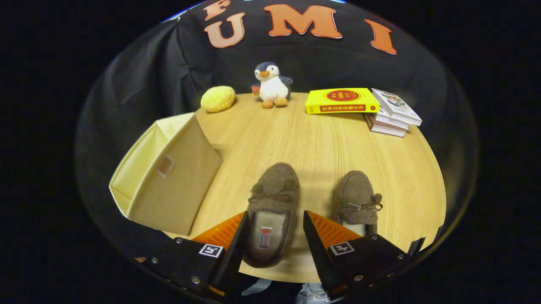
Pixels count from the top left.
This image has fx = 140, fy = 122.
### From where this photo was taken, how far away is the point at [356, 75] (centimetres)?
approximately 46.5 cm

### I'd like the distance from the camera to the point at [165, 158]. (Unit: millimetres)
approximately 178 mm

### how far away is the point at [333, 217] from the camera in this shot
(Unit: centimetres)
approximately 20.7 cm

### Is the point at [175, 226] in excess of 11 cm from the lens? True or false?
true

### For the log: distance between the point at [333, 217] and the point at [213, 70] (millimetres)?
approximately 1105 mm

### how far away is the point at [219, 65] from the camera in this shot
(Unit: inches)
approximately 26.2 in

